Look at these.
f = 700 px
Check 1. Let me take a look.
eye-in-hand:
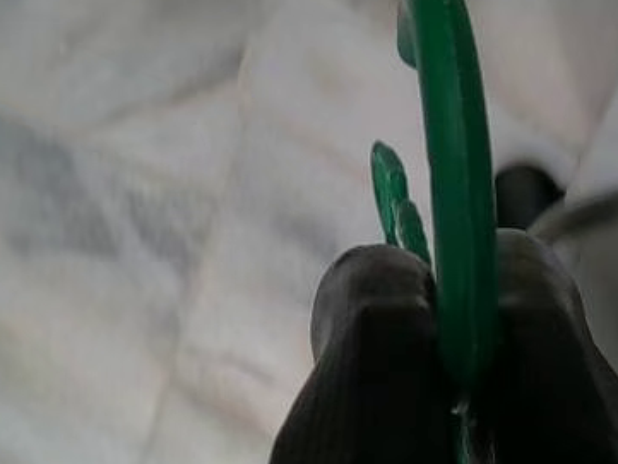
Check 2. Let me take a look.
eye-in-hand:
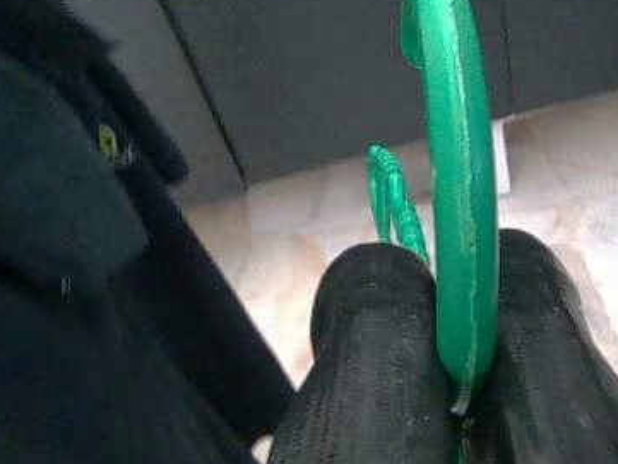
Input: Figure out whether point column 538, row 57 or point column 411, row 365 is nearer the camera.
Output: Point column 411, row 365 and point column 538, row 57 differ in depth, and the closer of them is point column 411, row 365.
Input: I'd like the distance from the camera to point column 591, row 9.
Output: Along the camera's viewing axis, point column 591, row 9 is 32.2 in out.
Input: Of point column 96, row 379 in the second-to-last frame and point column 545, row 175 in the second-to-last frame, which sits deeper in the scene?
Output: Out of point column 96, row 379 in the second-to-last frame and point column 545, row 175 in the second-to-last frame, the one further from the camera is point column 96, row 379 in the second-to-last frame.
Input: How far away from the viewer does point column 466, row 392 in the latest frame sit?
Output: Measured from the camera, point column 466, row 392 in the latest frame is 2.7 in away.
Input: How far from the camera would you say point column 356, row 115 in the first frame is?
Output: The range from the camera to point column 356, row 115 in the first frame is 24.4 in.
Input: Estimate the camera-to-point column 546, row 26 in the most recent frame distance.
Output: From where the picture was taken, point column 546, row 26 in the most recent frame is about 32.6 in away.
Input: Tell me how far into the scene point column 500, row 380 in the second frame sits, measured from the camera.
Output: The estimated depth of point column 500, row 380 in the second frame from the camera is 2.5 in.
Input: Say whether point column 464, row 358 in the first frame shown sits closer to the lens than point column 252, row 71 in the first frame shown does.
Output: yep
